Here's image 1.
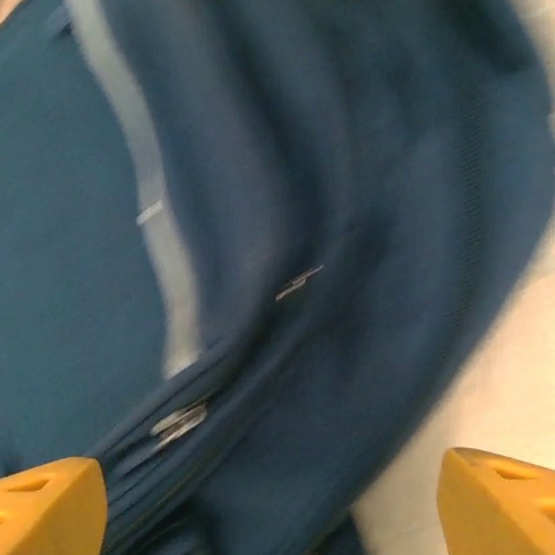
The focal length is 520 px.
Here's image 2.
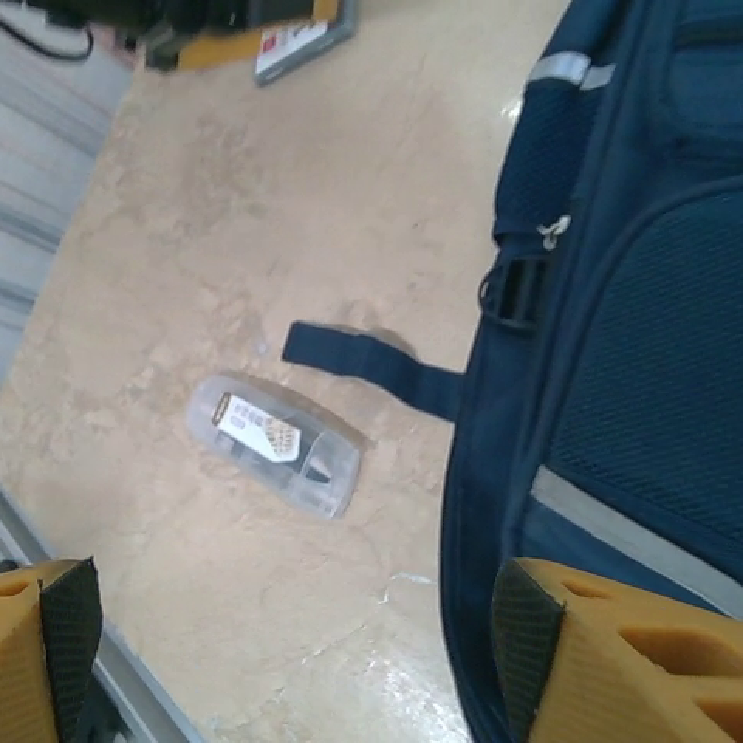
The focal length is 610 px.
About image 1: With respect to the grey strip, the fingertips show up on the right side of the frame.
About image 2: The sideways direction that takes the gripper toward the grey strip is right.
